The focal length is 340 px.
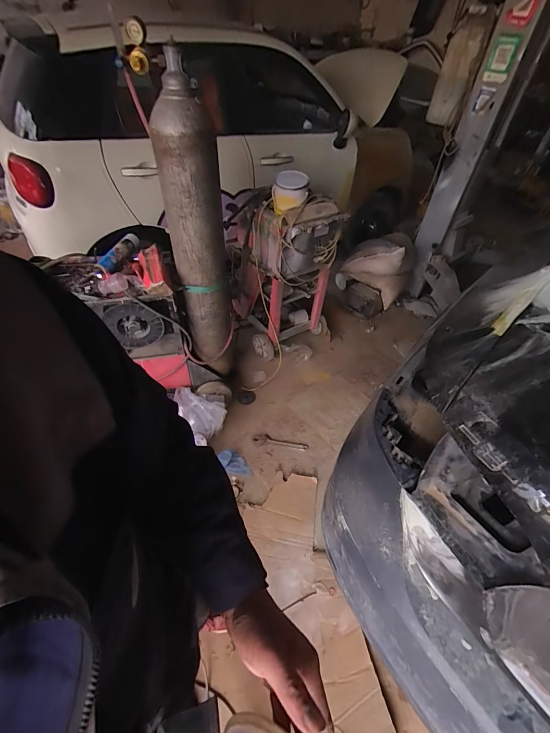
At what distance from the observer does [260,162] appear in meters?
2.158

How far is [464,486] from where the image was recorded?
2.009ft

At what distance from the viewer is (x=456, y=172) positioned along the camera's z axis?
6.579 feet

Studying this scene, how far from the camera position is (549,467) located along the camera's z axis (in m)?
0.432

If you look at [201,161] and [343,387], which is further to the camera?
[343,387]

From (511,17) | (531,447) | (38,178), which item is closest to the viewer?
(531,447)

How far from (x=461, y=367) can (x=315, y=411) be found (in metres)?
1.392

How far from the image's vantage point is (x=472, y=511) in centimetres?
60.2

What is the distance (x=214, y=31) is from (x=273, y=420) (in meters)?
2.272

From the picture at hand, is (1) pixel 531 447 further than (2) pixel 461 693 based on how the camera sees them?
No

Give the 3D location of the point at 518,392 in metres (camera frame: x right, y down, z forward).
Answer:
(0.366, 0.039, 0.509)

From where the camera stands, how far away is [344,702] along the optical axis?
1.083 meters

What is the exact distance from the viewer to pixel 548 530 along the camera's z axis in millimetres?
433

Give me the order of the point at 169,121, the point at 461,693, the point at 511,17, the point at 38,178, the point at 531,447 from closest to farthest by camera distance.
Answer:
the point at 531,447 < the point at 461,693 < the point at 169,121 < the point at 511,17 < the point at 38,178

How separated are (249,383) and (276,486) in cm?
73.1

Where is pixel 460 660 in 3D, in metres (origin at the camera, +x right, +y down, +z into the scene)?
(0.324, 0.514, 0.589)

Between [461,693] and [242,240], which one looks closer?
[461,693]

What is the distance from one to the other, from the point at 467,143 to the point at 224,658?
8.714 feet

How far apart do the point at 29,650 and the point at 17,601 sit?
5.3 centimetres

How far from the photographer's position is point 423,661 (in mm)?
634

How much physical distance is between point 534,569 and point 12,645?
0.658 m

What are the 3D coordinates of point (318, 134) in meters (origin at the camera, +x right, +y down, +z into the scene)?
(0.278, -1.500, 2.179)

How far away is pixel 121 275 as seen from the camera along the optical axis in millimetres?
1397
